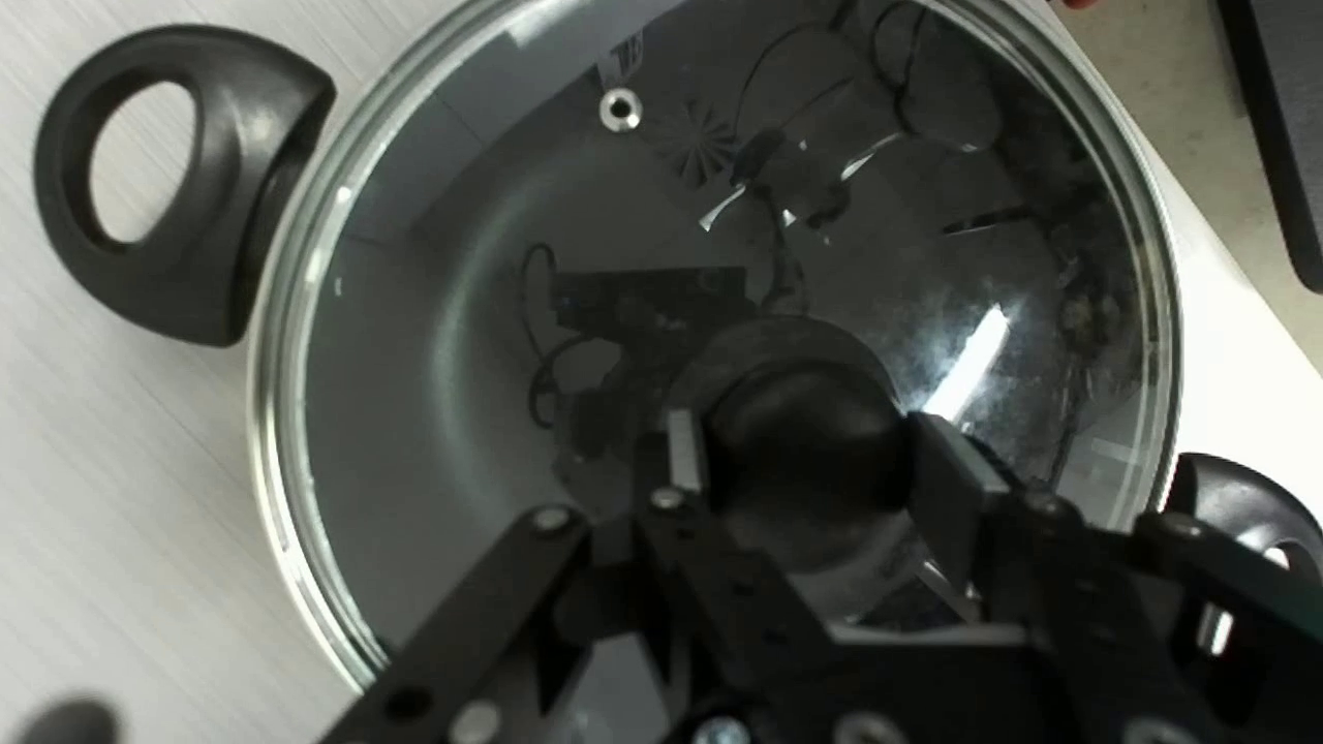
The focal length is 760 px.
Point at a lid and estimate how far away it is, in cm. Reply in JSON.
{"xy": [874, 223], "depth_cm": 21.6}
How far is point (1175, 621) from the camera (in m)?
0.116
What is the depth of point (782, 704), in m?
0.077
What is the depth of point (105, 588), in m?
0.304
